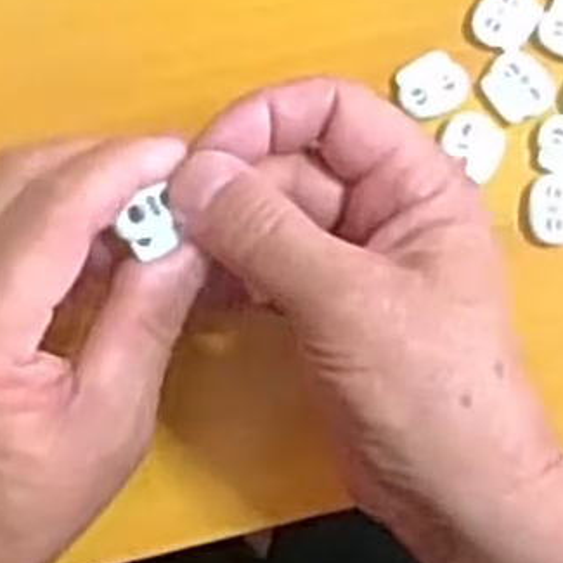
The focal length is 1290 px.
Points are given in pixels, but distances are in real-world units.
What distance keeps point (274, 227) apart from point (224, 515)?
0.411 feet

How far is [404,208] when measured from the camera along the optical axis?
35.0 cm

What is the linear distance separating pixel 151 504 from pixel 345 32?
16.6cm

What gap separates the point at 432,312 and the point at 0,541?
0.401 ft

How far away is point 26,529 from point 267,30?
0.587 feet

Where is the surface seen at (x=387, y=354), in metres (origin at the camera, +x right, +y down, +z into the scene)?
(0.026, 0.018, 0.325)

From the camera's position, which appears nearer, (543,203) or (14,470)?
(14,470)

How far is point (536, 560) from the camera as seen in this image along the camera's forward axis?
12.98 inches

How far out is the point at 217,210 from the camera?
1.118 feet

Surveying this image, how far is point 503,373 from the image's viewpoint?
1.091ft

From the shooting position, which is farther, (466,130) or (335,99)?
(466,130)

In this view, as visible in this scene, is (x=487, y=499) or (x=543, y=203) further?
(x=543, y=203)

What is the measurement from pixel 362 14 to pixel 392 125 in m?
0.081

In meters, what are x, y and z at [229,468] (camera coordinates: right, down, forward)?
(-0.017, 0.060, 0.425)

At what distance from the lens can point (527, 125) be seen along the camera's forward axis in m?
0.414

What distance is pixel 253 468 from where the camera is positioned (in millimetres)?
425

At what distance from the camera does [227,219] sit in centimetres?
34.0

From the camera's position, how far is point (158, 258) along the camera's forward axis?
1.138 ft

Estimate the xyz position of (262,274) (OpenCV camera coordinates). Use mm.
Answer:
(-5, -2, 335)

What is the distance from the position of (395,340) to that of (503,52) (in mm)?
133

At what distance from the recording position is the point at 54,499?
0.335 m
